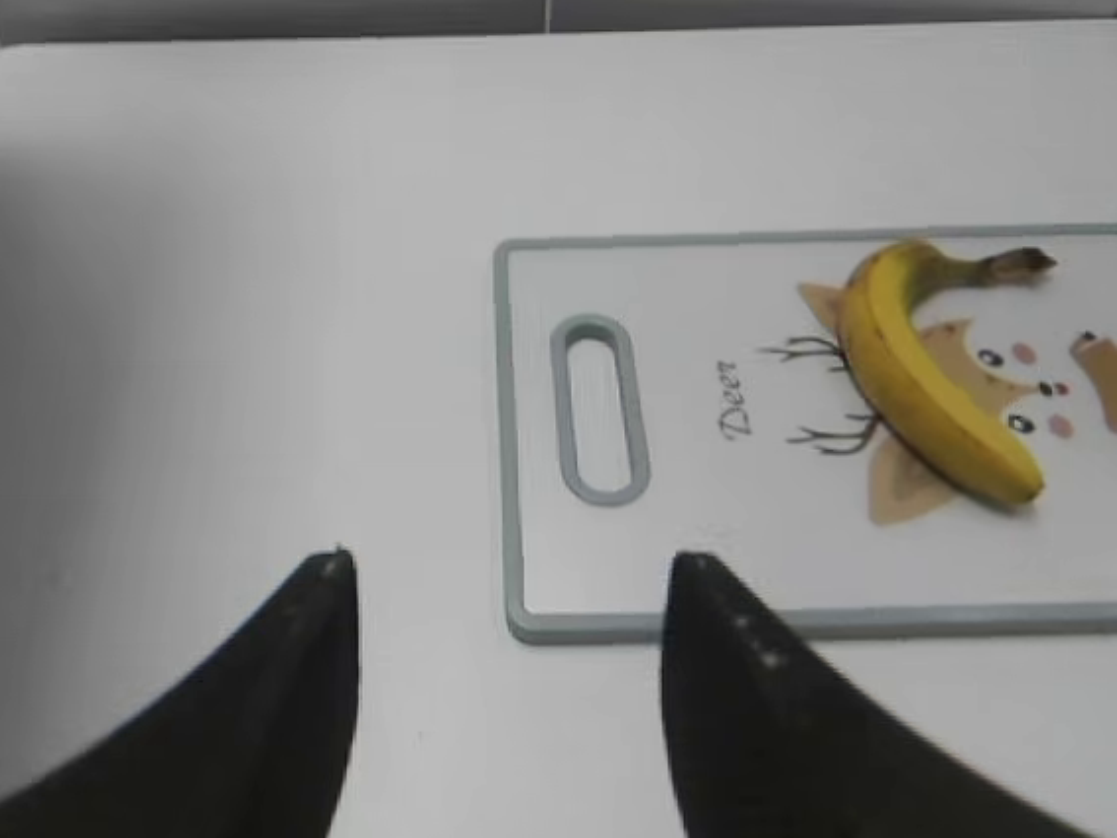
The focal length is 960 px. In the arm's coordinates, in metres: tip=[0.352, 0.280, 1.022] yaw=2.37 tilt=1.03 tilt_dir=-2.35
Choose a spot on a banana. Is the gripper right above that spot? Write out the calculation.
Banana: pixel (926, 409)
Spot straight below the gripper: below the image
Offset right in the image ~ 0.191 m
Offset up in the image ~ 0.207 m
Image right, in the arm's axes = (cos(yaw), sin(yaw)) = (cos(2.37), sin(2.37)) = (-0.717, 0.697)
Image up, in the arm's axes = (-sin(yaw), cos(yaw)) = (-0.697, -0.717)
Move = offset right * image right + offset up * image up = 0.191 * (-0.717, 0.697) + 0.207 * (-0.697, -0.717) = (-0.281, -0.015) m
Target = tip + move = (0.352, 0.280) + (-0.281, -0.015) = (0.071, 0.265) m
Distance to move = sqrt((-0.281)**2 + (-0.015)**2) = 0.281 m
Lined up (within 0.02 m)? 0.281 >= 0.02, so no
